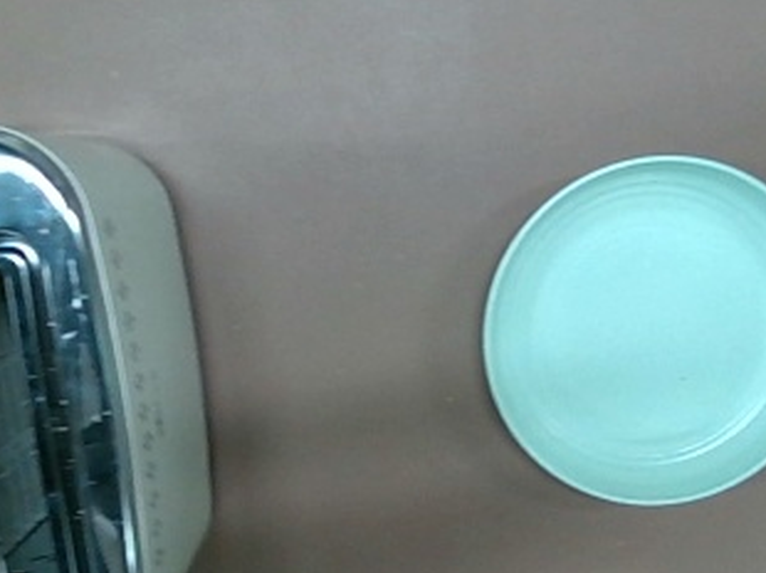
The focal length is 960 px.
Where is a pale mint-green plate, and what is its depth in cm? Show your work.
Position in the image: (658, 332)
Opposite edges: (659, 156), (659, 505)
Apparent size = 505 − 156 = 349 px
True size ≈ 20.0 cm
Depth = focal length × true size ÷ apparent size = 960 × 20.0 ÷ 349 = 55.0 cm
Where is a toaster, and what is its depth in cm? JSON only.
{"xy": [122, 403], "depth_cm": 38.7}
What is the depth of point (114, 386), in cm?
38.2
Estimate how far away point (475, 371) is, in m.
0.56
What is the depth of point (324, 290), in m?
0.55
